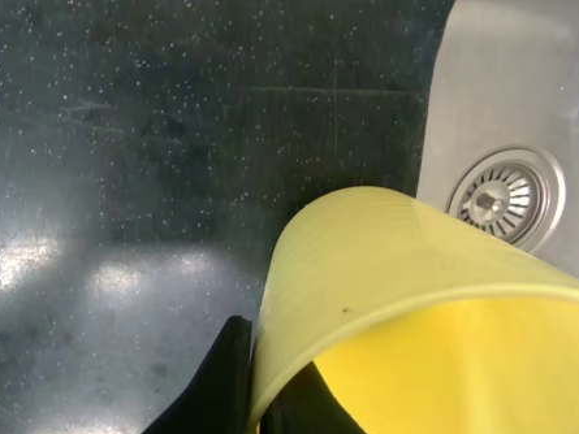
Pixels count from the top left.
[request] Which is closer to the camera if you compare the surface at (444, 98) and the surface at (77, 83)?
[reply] surface at (77, 83)
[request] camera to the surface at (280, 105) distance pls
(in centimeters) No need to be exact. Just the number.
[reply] 13
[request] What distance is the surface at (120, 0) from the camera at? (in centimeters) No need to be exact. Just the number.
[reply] 11
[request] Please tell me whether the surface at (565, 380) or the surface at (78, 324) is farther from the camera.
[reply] surface at (78, 324)
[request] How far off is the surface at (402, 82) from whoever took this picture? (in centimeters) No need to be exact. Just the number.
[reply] 14
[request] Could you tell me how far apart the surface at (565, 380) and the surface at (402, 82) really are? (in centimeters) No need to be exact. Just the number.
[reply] 9
